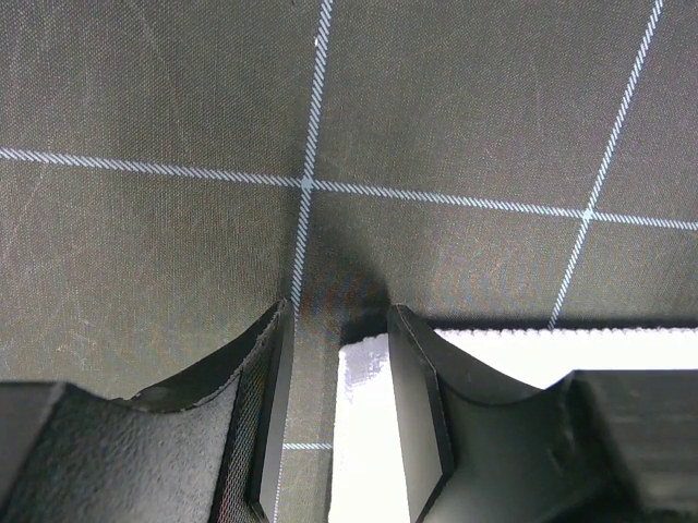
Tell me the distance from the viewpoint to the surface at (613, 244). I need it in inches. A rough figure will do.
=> I'd say 6 inches.
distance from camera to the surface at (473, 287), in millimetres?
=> That's 162 millimetres.
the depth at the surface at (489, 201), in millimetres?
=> Around 150 millimetres.
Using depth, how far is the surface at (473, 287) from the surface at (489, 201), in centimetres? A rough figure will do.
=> I'd say 3 centimetres.
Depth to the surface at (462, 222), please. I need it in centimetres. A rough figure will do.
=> It's 15 centimetres away.
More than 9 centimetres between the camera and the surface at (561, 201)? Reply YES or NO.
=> YES
